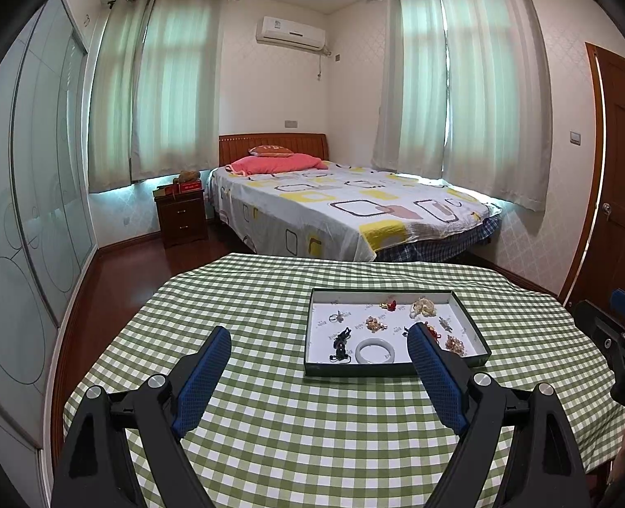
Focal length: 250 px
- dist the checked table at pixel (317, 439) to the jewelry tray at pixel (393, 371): 160mm
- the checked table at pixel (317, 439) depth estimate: 264mm
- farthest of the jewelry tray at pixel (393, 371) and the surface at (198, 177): the surface at (198, 177)
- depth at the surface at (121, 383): 300mm
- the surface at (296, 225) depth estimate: 1066mm
